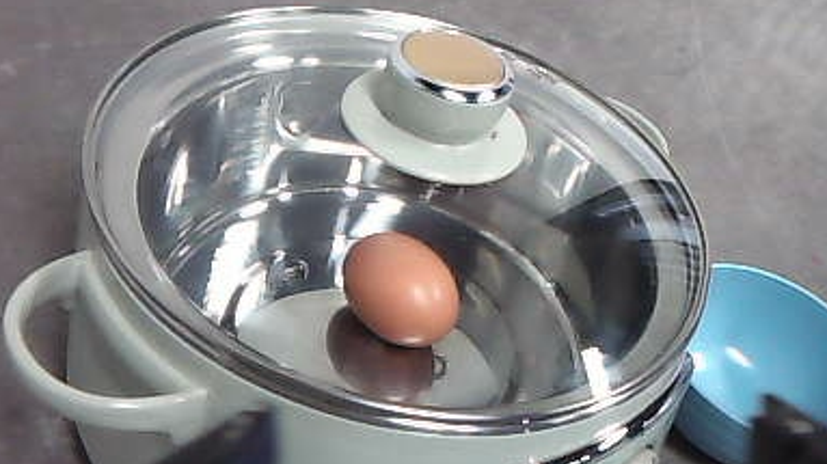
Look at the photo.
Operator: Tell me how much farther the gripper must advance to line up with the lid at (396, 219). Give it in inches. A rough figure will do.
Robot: about 13in
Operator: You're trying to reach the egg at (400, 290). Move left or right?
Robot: left
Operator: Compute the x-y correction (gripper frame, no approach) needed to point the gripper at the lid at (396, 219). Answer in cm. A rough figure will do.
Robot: left by 6cm, down by 9cm
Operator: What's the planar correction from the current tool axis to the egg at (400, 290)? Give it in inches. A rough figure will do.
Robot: left by 2in, down by 4in
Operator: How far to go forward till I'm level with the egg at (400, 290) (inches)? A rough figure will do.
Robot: about 10in
